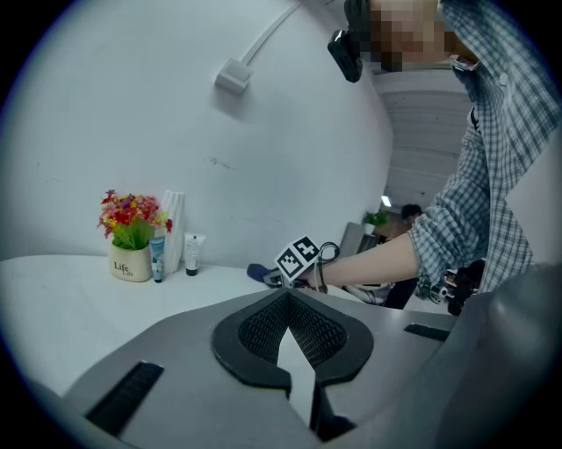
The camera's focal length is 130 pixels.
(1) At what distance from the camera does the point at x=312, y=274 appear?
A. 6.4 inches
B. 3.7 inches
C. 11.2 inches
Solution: C. 11.2 inches
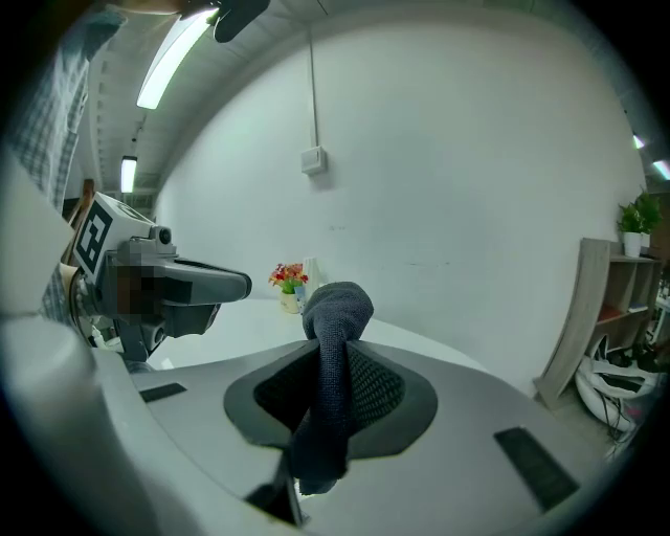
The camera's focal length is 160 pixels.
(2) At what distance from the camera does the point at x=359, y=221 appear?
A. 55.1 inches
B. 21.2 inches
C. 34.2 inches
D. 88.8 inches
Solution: B. 21.2 inches
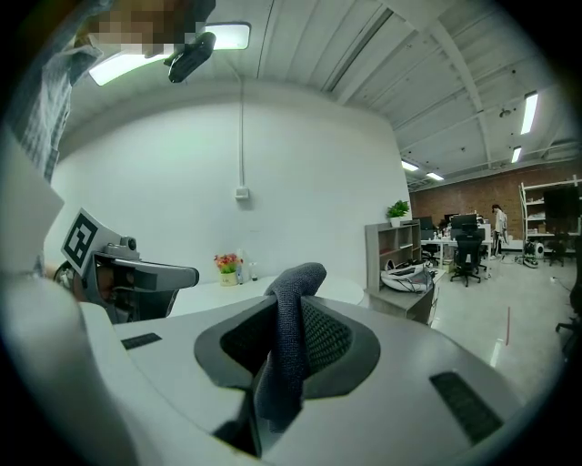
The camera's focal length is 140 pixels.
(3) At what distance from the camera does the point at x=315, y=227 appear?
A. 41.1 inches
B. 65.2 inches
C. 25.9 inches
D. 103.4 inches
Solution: A. 41.1 inches
